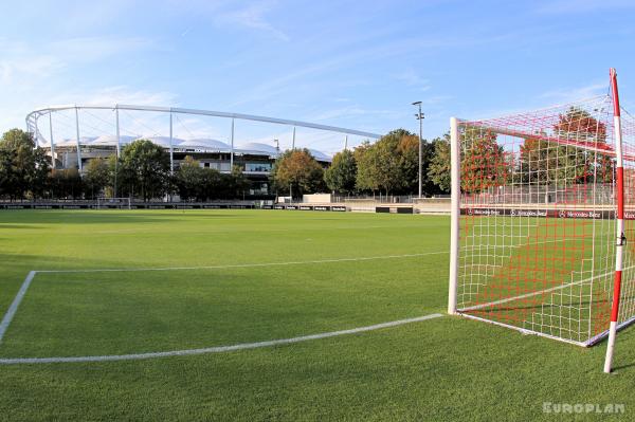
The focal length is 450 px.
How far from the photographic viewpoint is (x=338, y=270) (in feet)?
32.6

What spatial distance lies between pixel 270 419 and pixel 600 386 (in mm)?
2847

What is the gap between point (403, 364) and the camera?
14.2 feet

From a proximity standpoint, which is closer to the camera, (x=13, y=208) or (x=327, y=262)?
(x=327, y=262)

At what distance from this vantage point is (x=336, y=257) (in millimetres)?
12031

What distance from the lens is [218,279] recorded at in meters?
8.73

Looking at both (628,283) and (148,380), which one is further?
(628,283)

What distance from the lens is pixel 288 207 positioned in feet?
261

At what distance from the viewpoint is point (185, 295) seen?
24.1 feet

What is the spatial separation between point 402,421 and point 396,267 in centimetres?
720

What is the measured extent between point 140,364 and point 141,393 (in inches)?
27.1

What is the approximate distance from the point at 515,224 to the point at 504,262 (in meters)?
9.47

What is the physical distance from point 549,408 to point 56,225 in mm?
27414

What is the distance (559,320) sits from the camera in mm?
5938

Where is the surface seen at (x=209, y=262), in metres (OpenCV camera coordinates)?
(-2.68, 1.28, 11.04)

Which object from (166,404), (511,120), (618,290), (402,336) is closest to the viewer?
(166,404)

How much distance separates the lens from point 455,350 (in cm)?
473

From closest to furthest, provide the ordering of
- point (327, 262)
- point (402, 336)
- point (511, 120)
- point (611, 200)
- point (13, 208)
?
point (402, 336)
point (511, 120)
point (611, 200)
point (327, 262)
point (13, 208)

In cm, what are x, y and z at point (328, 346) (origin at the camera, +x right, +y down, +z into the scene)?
(12, 147, 485)

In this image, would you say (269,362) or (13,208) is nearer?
(269,362)

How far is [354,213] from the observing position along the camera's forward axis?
56.9m

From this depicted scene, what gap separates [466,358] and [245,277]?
17.5 feet

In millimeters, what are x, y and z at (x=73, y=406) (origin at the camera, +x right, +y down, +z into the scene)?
(-1878, 1507, 3438)
